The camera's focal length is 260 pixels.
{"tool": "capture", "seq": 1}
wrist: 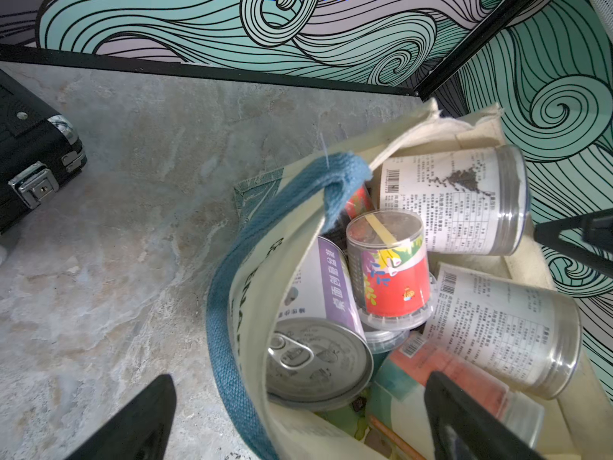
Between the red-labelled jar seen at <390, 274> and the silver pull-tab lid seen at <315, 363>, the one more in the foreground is the silver pull-tab lid.
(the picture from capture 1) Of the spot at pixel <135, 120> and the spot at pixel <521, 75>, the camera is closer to the spot at pixel <135, 120>.
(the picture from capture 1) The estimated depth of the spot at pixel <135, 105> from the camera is 302 millimetres.
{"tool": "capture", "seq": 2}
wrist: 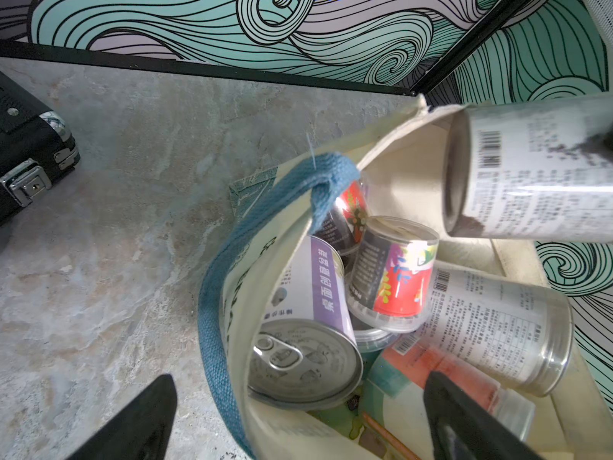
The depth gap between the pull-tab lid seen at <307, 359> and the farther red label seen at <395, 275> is 39 millimetres.
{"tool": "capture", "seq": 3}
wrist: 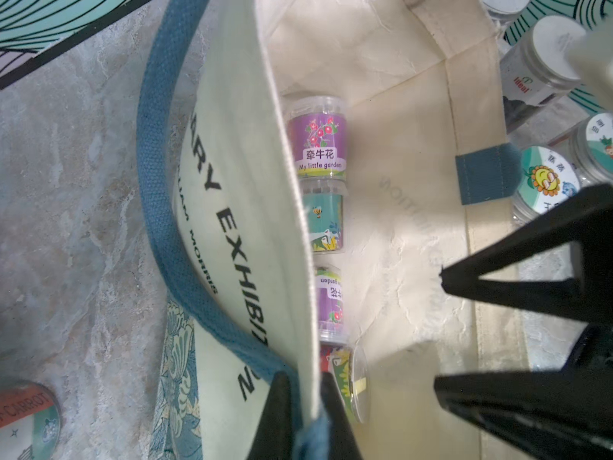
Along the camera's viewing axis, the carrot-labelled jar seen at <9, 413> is 202 millimetres out.
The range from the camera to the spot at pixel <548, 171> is 289 millimetres.
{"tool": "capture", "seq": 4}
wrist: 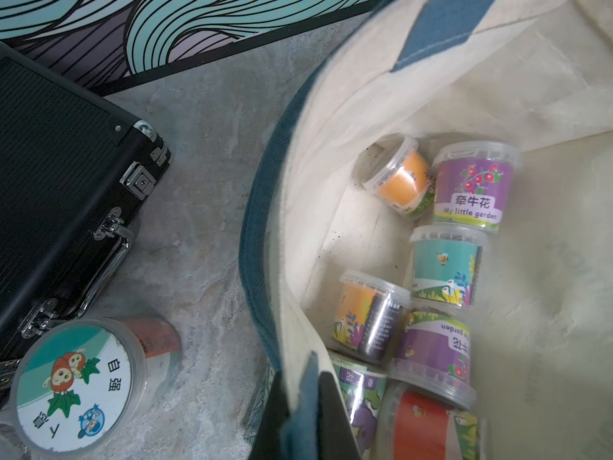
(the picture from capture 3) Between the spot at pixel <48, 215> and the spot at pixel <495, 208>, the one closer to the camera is the spot at pixel <495, 208>.
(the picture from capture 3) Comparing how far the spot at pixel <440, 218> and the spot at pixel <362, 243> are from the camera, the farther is the spot at pixel <362, 243>.
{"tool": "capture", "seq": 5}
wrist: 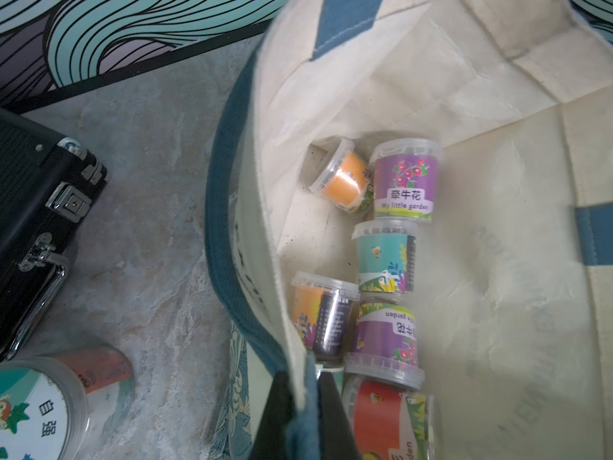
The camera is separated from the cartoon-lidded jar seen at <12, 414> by 154 millimetres.
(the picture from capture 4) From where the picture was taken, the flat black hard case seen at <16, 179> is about 232 millimetres away.
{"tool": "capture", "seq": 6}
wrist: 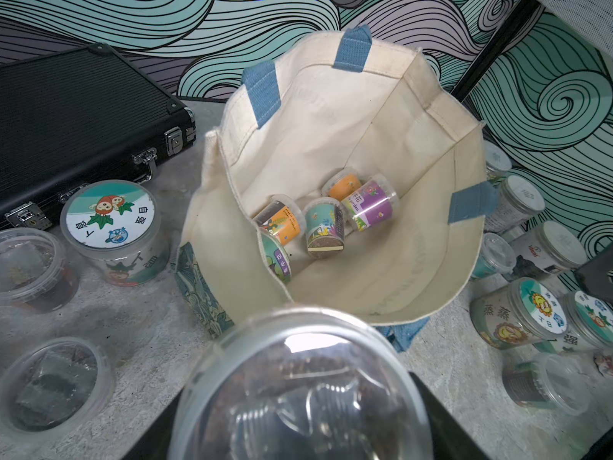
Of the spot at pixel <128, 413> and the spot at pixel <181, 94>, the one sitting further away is the spot at pixel <181, 94>.
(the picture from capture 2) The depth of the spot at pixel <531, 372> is 200 millimetres.
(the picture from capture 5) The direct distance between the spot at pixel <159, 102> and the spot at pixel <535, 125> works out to 396 millimetres.
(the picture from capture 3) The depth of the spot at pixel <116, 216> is 284 millimetres.
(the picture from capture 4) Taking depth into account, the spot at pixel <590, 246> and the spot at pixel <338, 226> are 208 millimetres apart.
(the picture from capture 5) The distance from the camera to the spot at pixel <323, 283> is 262 millimetres.
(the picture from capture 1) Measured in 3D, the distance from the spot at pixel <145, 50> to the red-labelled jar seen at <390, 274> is 400 millimetres.
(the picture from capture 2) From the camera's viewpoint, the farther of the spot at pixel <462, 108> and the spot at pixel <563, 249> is the spot at pixel <563, 249>.
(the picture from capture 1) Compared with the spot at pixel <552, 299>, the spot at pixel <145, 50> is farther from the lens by 124 millimetres.
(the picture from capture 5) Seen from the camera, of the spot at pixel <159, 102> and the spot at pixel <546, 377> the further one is the spot at pixel <159, 102>.
